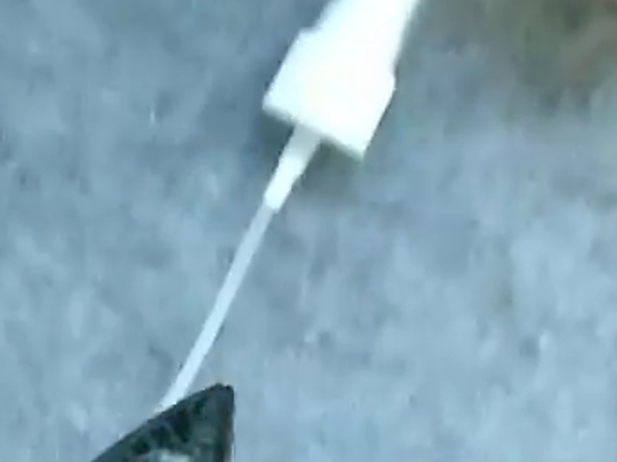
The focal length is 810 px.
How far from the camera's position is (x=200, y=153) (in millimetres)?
174

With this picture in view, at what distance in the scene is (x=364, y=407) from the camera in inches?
6.89

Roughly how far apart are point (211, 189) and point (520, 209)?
0.216 ft

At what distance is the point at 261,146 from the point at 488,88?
4.9 cm

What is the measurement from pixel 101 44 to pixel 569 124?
10.0cm

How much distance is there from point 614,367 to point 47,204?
127 mm

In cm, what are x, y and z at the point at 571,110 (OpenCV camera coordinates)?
(5.5, -2.5, 17.0)

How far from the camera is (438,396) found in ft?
0.57

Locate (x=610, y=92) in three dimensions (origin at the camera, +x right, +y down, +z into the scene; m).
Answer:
(0.063, -0.029, 0.170)

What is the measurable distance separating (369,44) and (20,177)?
3.14 inches

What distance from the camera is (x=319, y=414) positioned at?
17.6 centimetres

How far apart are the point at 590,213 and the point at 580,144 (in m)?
0.01

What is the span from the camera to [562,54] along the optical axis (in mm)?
170

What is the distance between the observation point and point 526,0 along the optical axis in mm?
170

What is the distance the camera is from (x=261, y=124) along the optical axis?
0.568 ft

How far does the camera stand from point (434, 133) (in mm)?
172

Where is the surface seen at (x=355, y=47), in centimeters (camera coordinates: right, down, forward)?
(0.9, -3.5, 15.6)

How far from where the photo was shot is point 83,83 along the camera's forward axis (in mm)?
174
